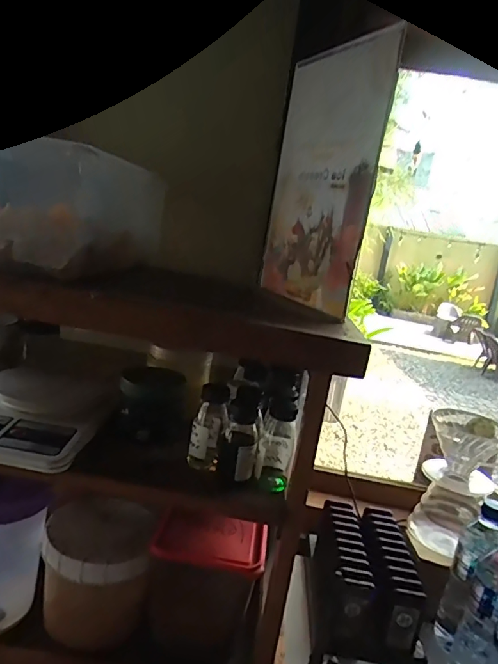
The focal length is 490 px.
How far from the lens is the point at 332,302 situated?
0.55 m

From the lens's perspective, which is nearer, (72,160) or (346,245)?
(72,160)

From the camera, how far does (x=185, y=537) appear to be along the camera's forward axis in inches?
22.36

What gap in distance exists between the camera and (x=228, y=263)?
0.85 metres

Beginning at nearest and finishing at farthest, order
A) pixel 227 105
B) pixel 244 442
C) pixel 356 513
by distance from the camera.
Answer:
pixel 244 442 → pixel 227 105 → pixel 356 513

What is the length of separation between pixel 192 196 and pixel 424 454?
0.75 metres

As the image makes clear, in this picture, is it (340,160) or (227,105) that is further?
(227,105)

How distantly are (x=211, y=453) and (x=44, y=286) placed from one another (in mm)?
263

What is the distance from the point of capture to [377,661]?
631mm

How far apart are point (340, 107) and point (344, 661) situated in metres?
0.68

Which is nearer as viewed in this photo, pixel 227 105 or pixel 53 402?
pixel 53 402

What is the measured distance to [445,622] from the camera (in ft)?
2.33

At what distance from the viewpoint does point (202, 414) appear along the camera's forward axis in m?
0.55

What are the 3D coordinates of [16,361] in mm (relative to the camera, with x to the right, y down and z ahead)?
(-328, 41, 690)

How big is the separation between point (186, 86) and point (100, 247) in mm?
349

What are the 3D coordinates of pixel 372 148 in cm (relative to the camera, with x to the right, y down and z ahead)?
(12.4, -18.5, 49.4)

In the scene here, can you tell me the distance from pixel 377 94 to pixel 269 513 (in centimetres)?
43.8

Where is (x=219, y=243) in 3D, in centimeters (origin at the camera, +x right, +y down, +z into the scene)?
(-5.0, -15.3, 84.3)

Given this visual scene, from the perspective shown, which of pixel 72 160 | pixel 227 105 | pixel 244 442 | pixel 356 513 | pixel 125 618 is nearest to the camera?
pixel 72 160

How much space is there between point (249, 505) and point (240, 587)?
15.5cm

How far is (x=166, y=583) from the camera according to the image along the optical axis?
1.960ft

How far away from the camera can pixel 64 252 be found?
0.49 metres

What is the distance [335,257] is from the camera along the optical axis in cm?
54.9
